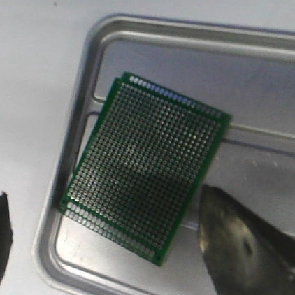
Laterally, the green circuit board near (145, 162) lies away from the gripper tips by 2.2 centimetres right.
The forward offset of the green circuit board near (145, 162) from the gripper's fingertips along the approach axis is 6.5 centimetres.
